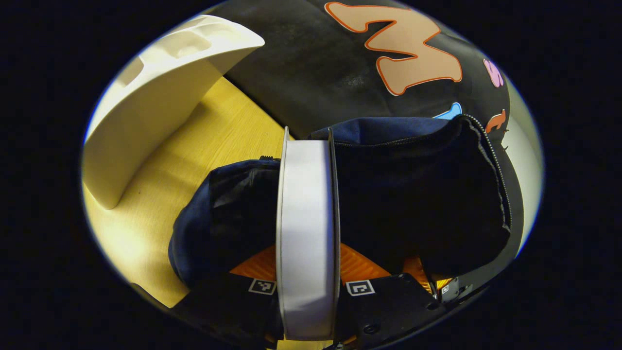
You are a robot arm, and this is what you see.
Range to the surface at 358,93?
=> approx. 0.329 m
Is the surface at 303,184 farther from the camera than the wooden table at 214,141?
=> nope
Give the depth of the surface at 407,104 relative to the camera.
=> approx. 0.331 m
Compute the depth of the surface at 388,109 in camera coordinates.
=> approx. 0.357 m
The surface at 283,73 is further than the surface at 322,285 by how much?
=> approx. 0.217 m
